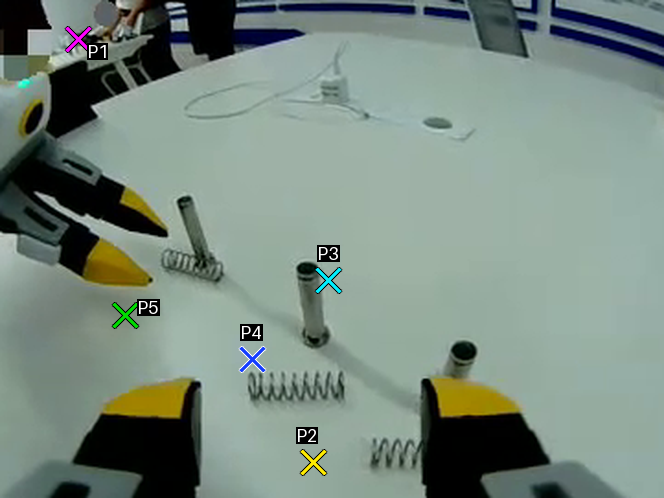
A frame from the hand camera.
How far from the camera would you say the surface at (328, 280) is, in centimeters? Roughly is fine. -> 27 cm
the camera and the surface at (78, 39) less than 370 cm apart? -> yes
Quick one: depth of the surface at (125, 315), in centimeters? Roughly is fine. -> 25 cm
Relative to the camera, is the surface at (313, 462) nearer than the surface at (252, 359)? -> yes
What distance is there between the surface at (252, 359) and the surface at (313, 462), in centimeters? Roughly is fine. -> 7 cm
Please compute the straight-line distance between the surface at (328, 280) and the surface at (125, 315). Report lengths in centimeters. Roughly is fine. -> 15 cm
